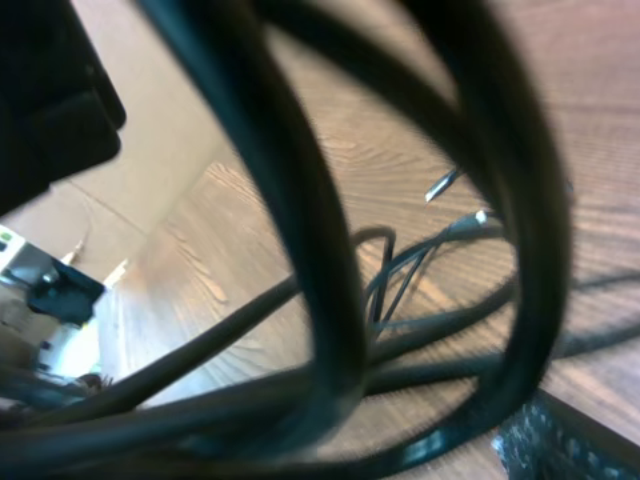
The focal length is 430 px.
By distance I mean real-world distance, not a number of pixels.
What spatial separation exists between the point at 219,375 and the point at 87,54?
1.498 feet

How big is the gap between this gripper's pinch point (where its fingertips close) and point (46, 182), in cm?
8.6

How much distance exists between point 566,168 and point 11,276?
3669 mm

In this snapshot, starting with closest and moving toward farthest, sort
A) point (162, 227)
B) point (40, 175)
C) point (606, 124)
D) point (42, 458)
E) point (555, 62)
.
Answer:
1. point (42, 458)
2. point (40, 175)
3. point (606, 124)
4. point (555, 62)
5. point (162, 227)

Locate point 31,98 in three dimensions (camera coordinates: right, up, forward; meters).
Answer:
(-0.072, 0.036, 0.106)

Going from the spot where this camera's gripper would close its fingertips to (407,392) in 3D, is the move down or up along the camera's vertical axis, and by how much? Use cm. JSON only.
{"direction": "down", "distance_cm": 8.6}

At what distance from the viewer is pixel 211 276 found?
0.672m

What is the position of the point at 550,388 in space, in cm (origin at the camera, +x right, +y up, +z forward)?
(14.9, -9.6, 28.0)

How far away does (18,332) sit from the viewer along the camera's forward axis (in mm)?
3115

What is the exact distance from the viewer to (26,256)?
10.226ft

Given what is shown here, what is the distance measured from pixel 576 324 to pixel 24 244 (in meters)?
3.644

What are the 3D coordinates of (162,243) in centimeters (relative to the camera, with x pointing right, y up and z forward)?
(-33.0, -0.7, 89.8)

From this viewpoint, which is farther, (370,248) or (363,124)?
(363,124)

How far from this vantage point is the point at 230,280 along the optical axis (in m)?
0.626

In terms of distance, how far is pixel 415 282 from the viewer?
402 mm

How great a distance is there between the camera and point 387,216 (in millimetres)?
480

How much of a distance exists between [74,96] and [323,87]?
746 mm

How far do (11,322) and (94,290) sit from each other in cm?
59.2

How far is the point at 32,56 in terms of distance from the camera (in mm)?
106

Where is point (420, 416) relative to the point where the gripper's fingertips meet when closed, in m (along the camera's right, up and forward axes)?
(0.077, -0.098, 0.230)

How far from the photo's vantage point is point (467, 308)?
0.335 metres

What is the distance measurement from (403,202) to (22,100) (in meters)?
0.409

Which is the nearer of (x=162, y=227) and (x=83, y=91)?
(x=83, y=91)

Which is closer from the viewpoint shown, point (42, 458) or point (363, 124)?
point (42, 458)

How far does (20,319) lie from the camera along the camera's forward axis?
3.128 metres

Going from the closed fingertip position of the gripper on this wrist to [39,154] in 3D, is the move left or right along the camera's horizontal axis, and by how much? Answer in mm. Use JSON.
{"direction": "left", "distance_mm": 70}

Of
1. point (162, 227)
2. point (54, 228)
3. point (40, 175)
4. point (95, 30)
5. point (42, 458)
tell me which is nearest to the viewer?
point (42, 458)
